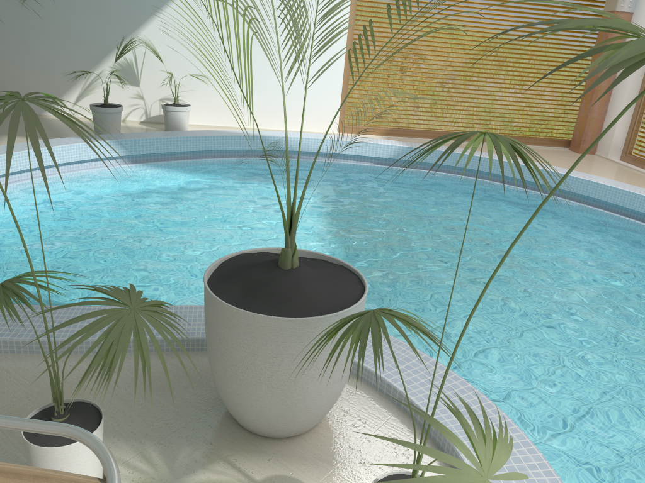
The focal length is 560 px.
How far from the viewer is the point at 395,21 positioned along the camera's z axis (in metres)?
15.7

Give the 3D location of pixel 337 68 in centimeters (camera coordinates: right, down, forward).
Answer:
(23, -263, 851)

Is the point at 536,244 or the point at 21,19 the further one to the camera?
the point at 21,19

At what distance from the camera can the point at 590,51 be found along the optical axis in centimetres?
94

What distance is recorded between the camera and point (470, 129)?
15362mm

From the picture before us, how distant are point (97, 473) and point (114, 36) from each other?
24.3ft

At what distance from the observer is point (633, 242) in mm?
5959

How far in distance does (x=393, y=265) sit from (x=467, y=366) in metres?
1.52

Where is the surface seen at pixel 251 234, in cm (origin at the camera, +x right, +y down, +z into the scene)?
(-66, -7, 519)

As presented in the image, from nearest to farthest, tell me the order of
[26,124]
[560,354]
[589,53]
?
[589,53], [26,124], [560,354]

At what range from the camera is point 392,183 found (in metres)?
7.38

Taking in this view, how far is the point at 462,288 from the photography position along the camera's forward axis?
177 inches

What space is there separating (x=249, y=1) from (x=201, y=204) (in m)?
3.72

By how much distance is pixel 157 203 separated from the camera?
5.77 m

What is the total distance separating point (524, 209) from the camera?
679cm

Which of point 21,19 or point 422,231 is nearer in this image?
point 422,231

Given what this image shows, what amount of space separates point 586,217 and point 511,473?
6118 millimetres

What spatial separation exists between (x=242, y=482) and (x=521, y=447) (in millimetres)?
1129

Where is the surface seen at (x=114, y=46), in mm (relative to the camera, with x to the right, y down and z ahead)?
(-2961, -2781, 7969)

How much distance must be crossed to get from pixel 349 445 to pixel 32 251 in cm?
328

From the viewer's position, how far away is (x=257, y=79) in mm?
8403

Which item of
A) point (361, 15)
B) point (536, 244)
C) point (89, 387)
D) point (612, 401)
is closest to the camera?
point (89, 387)

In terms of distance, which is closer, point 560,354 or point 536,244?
point 560,354
